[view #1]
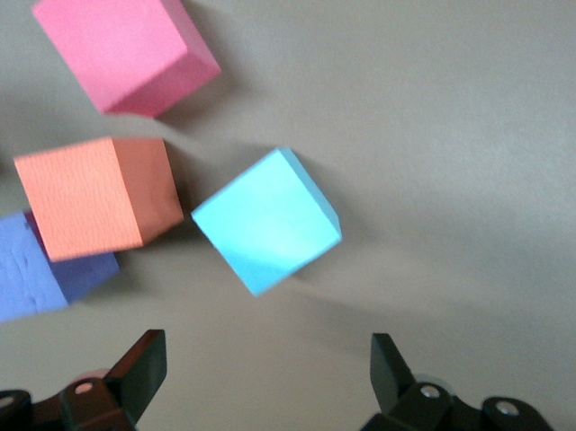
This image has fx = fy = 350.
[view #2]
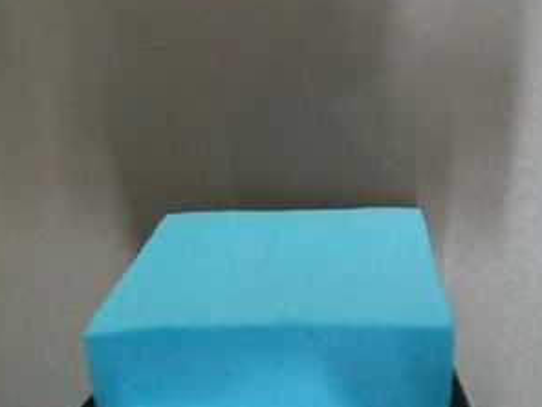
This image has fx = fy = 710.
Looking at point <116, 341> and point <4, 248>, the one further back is point <4, 248>.
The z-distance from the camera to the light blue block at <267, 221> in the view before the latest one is 18.8 cm.
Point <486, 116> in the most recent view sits 15.8 cm from the camera.
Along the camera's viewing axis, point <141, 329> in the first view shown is 28.0 cm out.
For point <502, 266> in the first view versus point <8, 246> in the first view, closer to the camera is point <8, 246> in the first view.
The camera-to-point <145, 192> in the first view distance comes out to 20.8 cm.
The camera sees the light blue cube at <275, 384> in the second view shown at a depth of 11.9 cm.
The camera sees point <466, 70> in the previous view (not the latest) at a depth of 21.8 cm.
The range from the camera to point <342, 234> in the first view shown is 24.8 cm.
